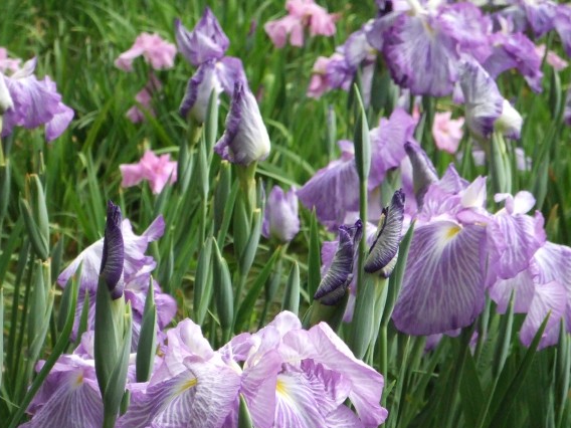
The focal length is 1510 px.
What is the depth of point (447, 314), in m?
1.104
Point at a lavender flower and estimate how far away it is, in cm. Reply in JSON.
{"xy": [130, 277], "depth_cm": 118.2}
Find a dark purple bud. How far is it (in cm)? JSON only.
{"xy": [114, 252], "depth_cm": 95.9}
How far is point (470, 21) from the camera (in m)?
1.583
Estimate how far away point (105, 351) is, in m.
0.968
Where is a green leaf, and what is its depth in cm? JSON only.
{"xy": [256, 289], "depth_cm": 132.1}
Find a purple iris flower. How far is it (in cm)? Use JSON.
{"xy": [445, 259], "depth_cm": 112.5}
